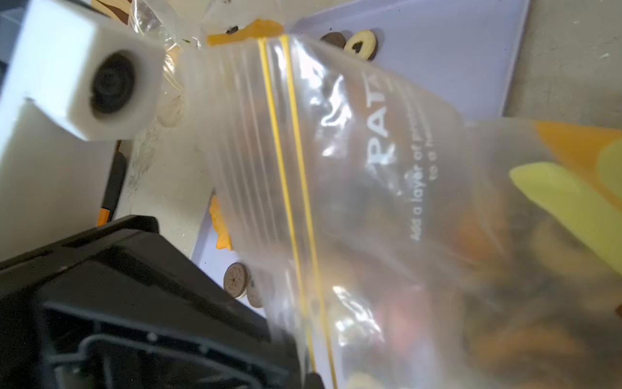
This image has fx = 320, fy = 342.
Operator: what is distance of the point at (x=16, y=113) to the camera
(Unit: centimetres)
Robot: 8.7cm.
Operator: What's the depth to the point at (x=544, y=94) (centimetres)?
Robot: 19.3cm.
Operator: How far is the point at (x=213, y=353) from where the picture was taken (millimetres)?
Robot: 100mm.
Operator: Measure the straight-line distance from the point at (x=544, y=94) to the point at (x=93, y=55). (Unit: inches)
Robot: 8.7in.
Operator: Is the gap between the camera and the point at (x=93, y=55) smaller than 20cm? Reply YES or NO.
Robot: YES.
